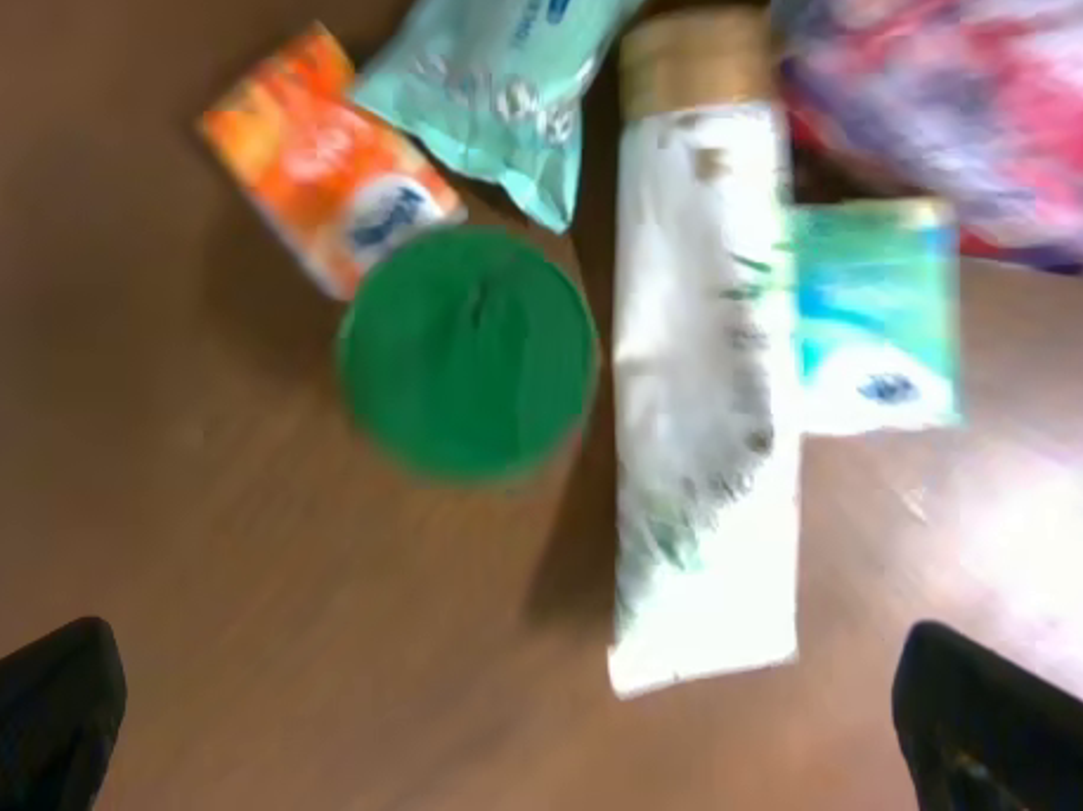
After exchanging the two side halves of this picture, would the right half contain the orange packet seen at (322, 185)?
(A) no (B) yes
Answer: B
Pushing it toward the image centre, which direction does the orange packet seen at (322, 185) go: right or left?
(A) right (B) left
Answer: A
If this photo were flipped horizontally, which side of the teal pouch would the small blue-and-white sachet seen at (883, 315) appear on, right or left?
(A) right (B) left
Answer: B
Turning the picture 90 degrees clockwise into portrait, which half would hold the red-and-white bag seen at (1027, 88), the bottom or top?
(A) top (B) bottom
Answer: B
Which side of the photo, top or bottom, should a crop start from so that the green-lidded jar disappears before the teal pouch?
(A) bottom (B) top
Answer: A
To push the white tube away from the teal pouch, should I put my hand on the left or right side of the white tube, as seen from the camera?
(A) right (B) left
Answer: B
